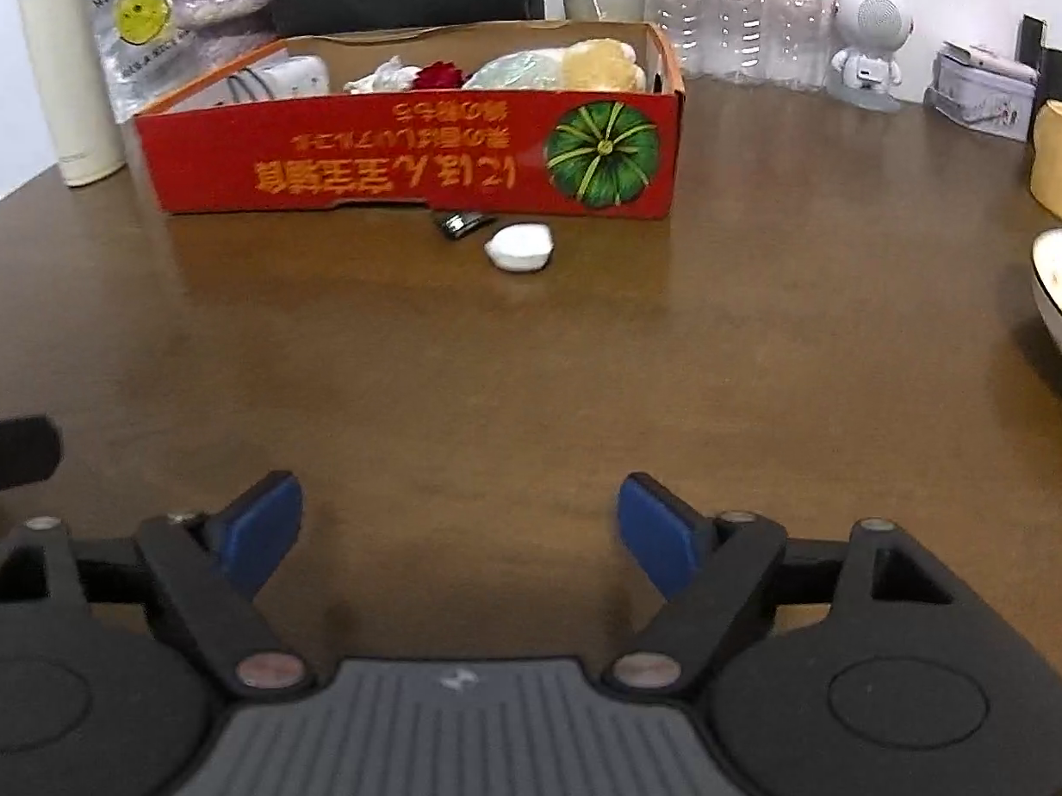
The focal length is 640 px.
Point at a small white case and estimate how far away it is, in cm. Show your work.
Location: (520, 247)
Edges: (484, 248), (554, 248)
Span in the image = 554 − 484 = 70 px
Real span ≈ 3.2 cm
Distance = focal length × real span / span in the image = 640 × 3.2 / 70 = 29.3 cm
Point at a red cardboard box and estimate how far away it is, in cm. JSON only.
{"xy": [408, 171], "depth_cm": 34.0}
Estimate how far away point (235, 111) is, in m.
0.334
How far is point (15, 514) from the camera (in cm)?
19.1
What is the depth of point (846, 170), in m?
0.379
